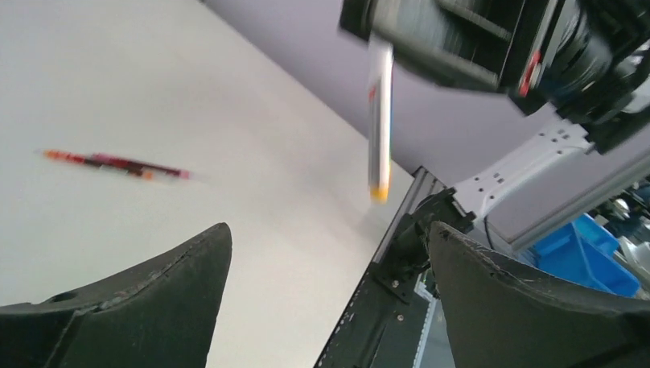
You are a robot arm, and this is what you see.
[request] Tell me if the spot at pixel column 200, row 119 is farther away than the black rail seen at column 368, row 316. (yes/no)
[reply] Yes.
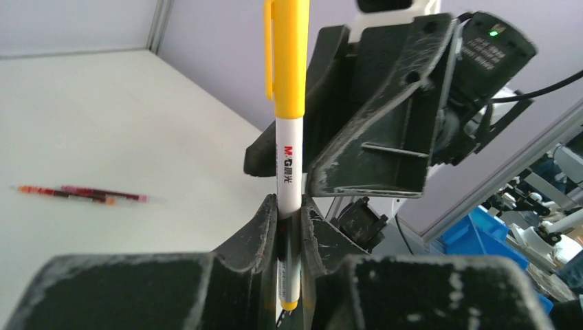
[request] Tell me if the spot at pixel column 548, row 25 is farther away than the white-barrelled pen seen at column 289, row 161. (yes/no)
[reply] Yes.
